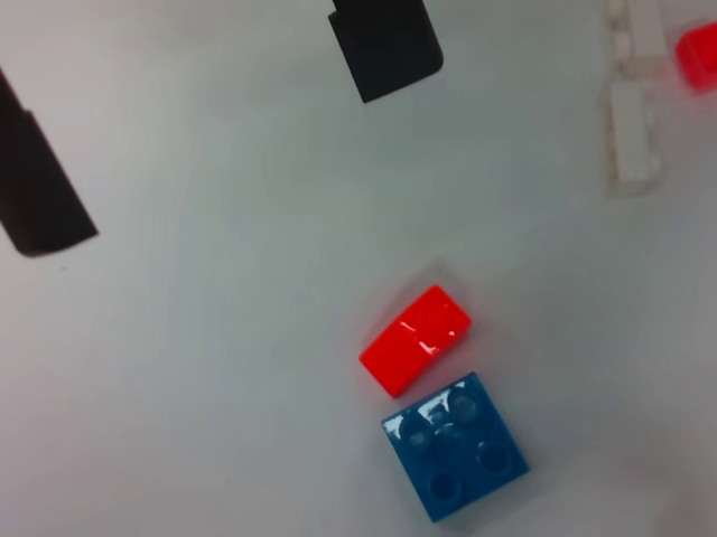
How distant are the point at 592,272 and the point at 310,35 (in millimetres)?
121

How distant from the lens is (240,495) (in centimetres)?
19.8

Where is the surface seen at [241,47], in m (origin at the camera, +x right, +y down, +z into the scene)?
(-0.042, -0.077, 0.231)

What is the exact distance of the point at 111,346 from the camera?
211 mm

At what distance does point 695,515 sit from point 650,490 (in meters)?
0.01

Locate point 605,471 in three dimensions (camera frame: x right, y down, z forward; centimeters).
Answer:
(6.7, 5.6, 19.2)

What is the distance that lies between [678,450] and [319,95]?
153mm

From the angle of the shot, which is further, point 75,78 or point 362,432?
point 75,78

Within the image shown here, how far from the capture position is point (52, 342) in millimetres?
213

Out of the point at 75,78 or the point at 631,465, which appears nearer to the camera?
the point at 631,465

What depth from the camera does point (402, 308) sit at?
0.21 m

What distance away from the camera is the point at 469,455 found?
188 millimetres

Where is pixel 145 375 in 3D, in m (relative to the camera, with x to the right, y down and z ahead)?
(-0.067, 0.031, 0.208)

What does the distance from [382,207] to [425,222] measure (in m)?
0.01

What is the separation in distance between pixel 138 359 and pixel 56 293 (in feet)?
0.12

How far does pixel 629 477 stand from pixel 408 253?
3.53 inches

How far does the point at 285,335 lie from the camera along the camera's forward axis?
0.682ft

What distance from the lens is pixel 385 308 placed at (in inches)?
8.17

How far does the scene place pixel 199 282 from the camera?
0.21 metres

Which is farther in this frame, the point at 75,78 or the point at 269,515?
the point at 75,78

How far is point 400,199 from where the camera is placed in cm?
21.5
